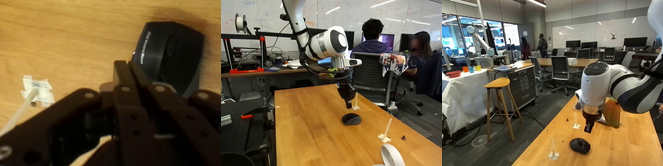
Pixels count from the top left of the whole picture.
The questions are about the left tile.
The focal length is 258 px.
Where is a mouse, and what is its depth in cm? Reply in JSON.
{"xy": [182, 44], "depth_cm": 23.3}
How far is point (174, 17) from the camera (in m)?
0.246
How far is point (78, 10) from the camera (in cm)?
27.8
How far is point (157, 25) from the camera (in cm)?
23.6
